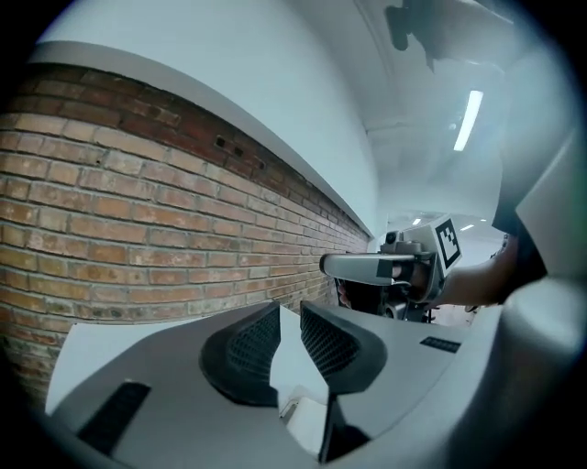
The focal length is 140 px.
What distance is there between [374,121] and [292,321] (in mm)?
2319

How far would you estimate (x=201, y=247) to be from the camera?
40.0 centimetres

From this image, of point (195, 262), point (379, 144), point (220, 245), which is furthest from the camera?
point (379, 144)

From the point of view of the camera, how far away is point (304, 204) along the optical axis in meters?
0.829

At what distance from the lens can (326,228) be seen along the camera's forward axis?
1.087 metres

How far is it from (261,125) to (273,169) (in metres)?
0.241

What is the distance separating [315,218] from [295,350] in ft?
2.509

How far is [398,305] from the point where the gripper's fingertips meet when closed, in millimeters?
130

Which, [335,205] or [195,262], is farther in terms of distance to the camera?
[335,205]

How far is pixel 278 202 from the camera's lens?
65.5 cm

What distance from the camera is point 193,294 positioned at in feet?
1.252

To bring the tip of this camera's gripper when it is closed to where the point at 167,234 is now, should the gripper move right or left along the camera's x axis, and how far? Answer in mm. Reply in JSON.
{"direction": "left", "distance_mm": 367}

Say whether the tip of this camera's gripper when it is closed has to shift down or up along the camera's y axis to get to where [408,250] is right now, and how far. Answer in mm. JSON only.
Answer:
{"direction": "up", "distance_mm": 33}

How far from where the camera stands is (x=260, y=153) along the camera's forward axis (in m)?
0.532

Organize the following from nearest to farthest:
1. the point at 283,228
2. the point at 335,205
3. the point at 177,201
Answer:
the point at 177,201
the point at 283,228
the point at 335,205

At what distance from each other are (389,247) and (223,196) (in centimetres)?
49.1

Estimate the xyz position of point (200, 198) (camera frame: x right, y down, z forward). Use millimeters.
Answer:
(-291, -116, 382)

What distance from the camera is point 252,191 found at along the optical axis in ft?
1.754

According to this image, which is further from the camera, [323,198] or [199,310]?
[323,198]

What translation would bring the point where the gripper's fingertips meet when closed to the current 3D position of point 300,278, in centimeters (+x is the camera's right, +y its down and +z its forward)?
(4.1, 22.6, 75.8)

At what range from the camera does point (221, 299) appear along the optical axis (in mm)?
464

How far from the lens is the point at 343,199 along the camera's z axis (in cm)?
95.2

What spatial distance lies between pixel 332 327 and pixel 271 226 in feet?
1.936

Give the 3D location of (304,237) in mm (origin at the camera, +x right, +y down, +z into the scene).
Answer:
(70, 18, 855)

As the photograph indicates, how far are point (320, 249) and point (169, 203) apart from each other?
953mm

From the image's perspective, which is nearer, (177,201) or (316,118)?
(177,201)

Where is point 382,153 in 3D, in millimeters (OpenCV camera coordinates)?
(1836, -1682, 2311)
